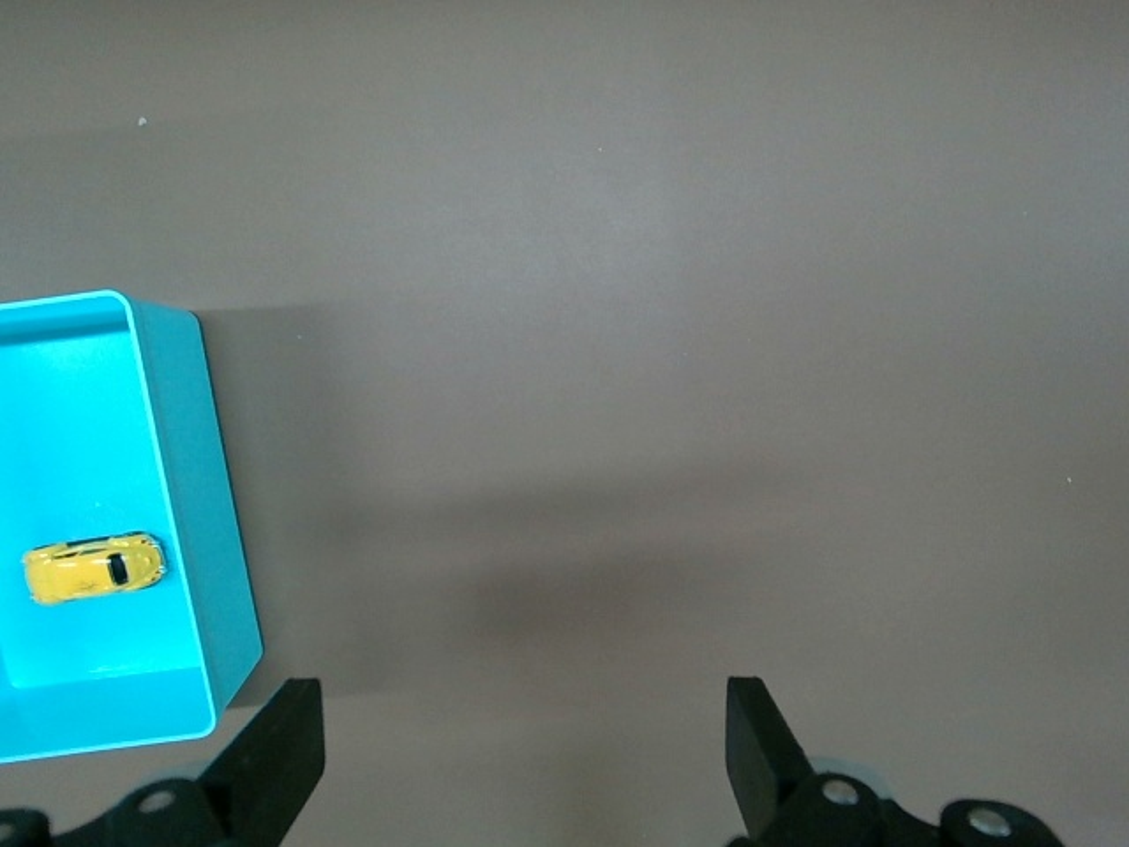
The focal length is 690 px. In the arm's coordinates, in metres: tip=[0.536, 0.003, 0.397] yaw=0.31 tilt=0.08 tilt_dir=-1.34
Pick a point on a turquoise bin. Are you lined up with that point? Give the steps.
Turquoise bin: at (194, 512)
Spot straight below the gripper: (560, 425)
Gap right in the picture: about -0.266 m
Gap up in the picture: about -0.048 m
Picture right, in the arm's axes = (cos(yaw), sin(yaw)) = (cos(0.31), sin(0.31)) = (0.952, 0.305)
Picture up, in the arm's axes = (-sin(yaw), cos(yaw)) = (-0.305, 0.952)
Move = gap right * picture right + gap up * picture up = -0.266 * (0.952, 0.305) + (-0.048) * (-0.305, 0.952) = (-0.239, -0.127) m
Target = tip + move = (0.536, 0.003) + (-0.239, -0.127) = (0.297, -0.124) m
Distance to move = sqrt((-0.239)^2 + (-0.127)^2) = 0.271 m
Lined up (within 0.02 m)? 0.271 >= 0.02, so no
